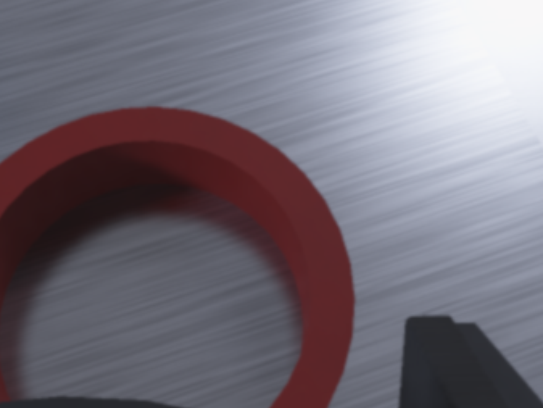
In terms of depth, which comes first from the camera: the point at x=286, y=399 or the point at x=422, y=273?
the point at x=286, y=399
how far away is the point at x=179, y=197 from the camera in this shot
209 mm
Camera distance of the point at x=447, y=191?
213 mm
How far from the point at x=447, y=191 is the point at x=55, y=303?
107 mm
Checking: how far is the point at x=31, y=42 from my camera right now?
228 mm
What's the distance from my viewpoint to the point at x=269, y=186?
185 mm
